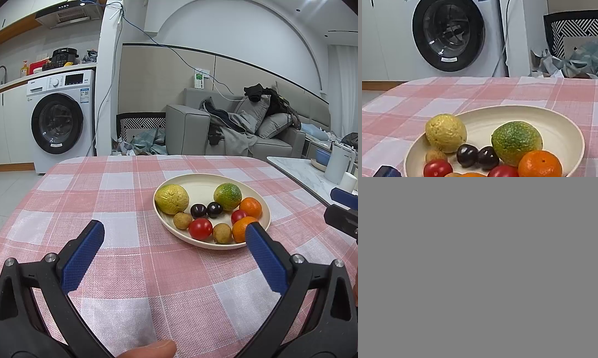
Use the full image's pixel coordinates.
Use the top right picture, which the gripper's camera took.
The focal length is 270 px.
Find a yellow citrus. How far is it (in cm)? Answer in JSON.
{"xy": [445, 127], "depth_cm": 29.9}
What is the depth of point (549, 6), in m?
1.781
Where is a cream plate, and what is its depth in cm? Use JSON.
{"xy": [561, 128], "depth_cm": 32.3}
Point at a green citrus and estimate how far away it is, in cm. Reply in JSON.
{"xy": [516, 143], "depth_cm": 25.8}
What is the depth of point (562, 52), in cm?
182.9
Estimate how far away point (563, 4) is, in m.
1.744
